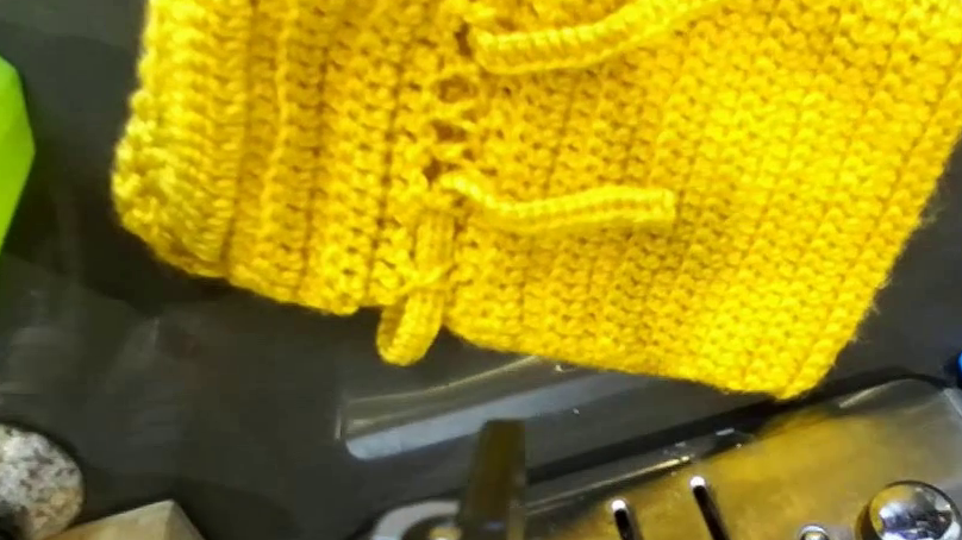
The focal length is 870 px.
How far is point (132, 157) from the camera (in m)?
0.26
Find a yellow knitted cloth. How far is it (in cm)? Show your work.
Position in the image: (582, 146)
Endpoints: (132, 110), (937, 179)
Size in pixels = √((937 - 132)² + (179 - 110)²) = 808 px
Actual size ≈ 26.2 cm
Depth = focal length × actual size / size in pixels = 870 × 26.2 / 808 = 28.2 cm
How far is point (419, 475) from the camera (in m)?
0.39
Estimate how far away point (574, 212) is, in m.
0.28
